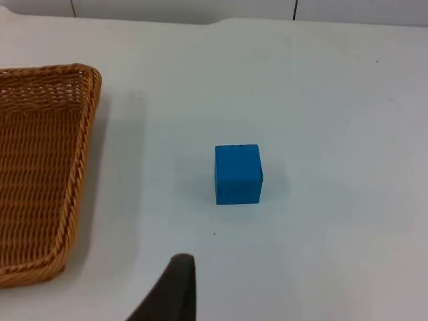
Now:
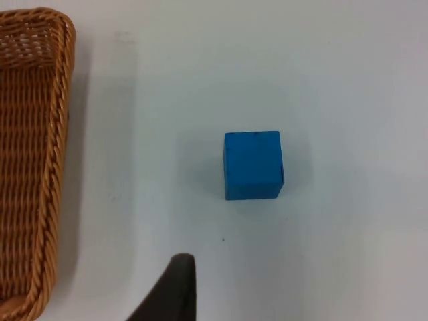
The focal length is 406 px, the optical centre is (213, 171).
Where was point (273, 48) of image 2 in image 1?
[254, 102]
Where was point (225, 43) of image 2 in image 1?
[215, 99]
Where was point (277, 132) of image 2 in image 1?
[257, 145]
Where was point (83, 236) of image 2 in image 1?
[95, 231]
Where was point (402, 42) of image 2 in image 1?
[354, 99]
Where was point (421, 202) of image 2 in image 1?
[378, 207]
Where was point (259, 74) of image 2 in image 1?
[242, 119]
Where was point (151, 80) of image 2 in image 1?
[157, 122]
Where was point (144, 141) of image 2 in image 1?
[149, 163]
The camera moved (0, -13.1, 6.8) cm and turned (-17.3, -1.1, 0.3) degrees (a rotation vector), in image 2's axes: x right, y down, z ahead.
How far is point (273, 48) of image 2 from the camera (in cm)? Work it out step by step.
In image 1: (254, 102)
Lens distortion: small
With the camera's turn undone = (254, 102) rotated by (17.3, 1.1, -0.3) degrees = (266, -36)
Shift in y = -36 - 48 = -84 px
Pixels from centre = -36 - 171 = -207 px
Depth = (focal length * move down - pixels from centre * move ahead) / shift = (406 * (-13.1) - (-207) * 6.8) / (-84) = (-5318.6 - (-1407.6)) / (-84) = -3911 / (-84) = 46.6 cm
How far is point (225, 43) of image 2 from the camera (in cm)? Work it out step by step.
In image 1: (215, 99)
Lens distortion: small
With the camera's turn undone = (215, 99) rotated by (17.3, 1.1, -0.3) degrees = (223, -39)
Shift in y = -39 - 43 = -82 px
Pixels from centre = -39 - 171 = -210 px
Depth = (focal length * move down - pixels from centre * move ahead) / shift = (406 * (-13.1) - (-210) * 6.8) / (-82) = (-5318.6 - (-1428)) / (-82) = -3890.6 / (-82) = 47.4 cm
